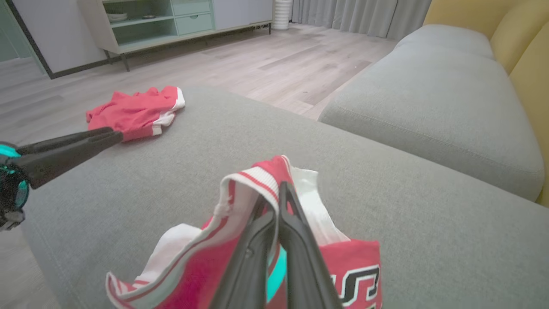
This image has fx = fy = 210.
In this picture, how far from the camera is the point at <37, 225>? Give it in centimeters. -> 29.1
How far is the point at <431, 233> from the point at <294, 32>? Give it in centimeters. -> 351.8
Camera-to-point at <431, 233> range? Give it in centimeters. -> 26.0
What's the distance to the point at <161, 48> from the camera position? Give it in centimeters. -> 224.8
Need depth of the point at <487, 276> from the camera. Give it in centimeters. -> 22.3
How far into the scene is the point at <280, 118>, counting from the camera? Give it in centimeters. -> 47.7
